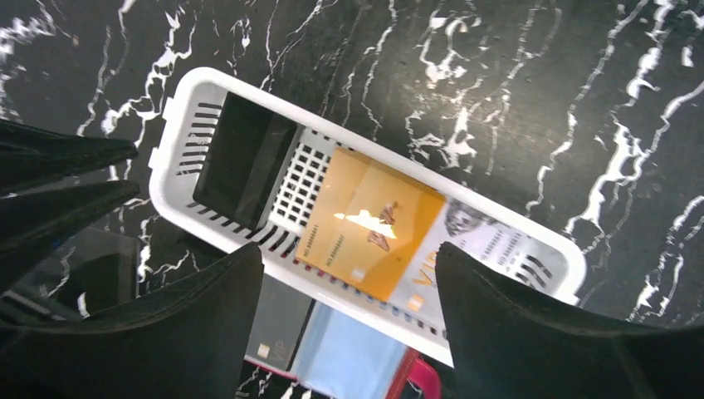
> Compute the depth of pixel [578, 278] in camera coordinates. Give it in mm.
209 millimeters
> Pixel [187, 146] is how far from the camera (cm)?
25.0 centimeters
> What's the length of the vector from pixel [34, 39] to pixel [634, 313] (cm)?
49.1 centimeters
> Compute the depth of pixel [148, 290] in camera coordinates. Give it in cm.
31.3 centimeters
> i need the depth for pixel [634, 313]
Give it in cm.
24.7 centimeters
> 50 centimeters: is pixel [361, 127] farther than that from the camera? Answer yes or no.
no
